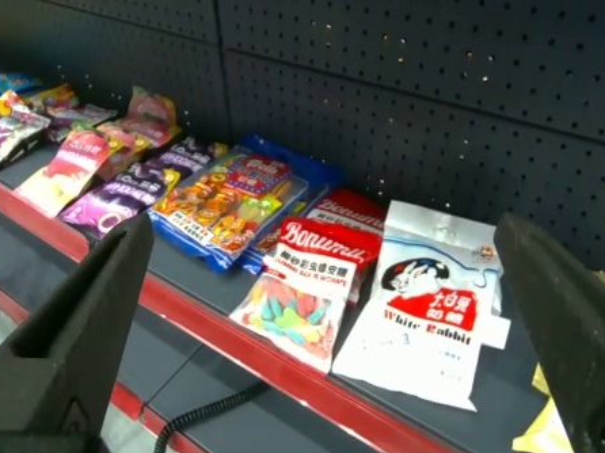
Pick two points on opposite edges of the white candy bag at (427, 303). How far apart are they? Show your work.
Physical size ≈ 12.6 cm
Edges: (373, 289), (494, 322)
Size in pixels = √((494 - 373)² + (322 - 289)²) = 125 px
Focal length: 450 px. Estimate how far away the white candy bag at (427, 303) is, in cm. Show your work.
Depth = focal length × physical size / size in pixels = 450 × 12.6 / 125 = 45.4 cm
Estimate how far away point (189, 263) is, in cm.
56.5
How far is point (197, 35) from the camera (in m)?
0.67
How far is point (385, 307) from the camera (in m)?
0.47
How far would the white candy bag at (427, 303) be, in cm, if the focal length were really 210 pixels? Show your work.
Depth = focal length × physical size / size in pixels = 210 × 12.6 / 125 = 21.2 cm
